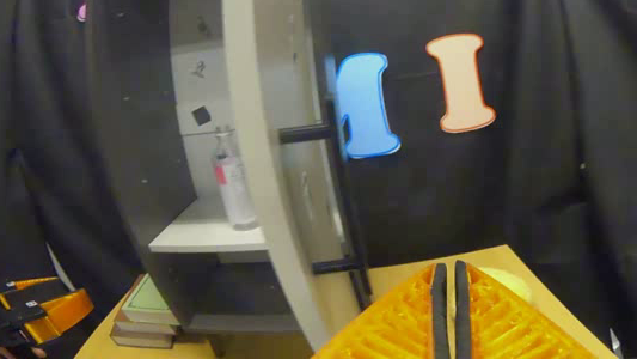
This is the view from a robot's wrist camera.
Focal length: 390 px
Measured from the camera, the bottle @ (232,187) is 0.647 meters away.
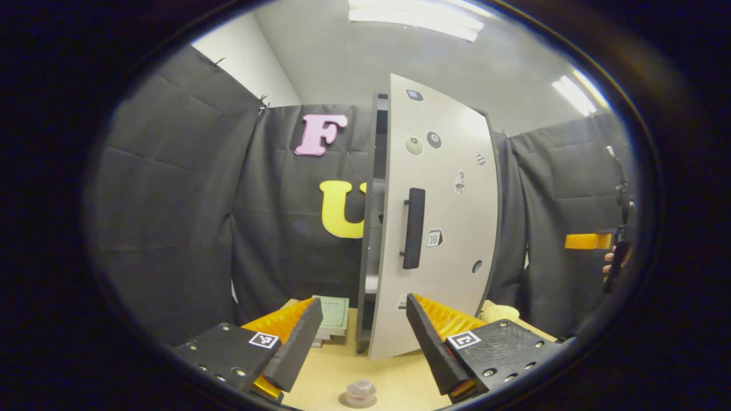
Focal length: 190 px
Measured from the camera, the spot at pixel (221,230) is 0.734 meters away.
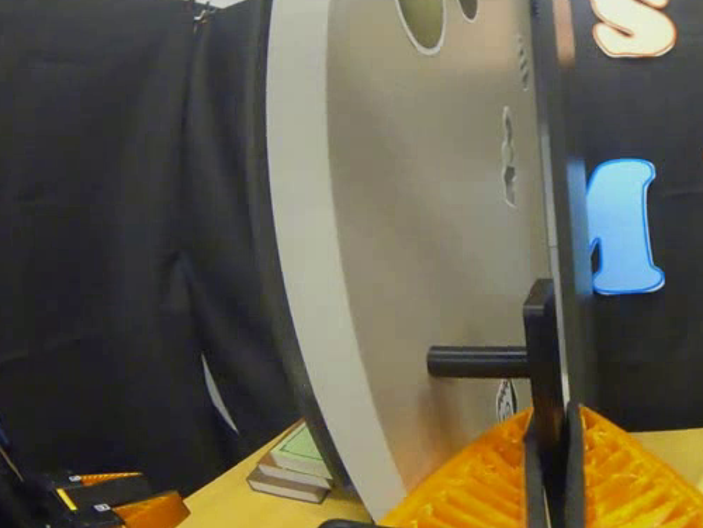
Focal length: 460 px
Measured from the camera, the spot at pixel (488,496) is 0.086 meters away.
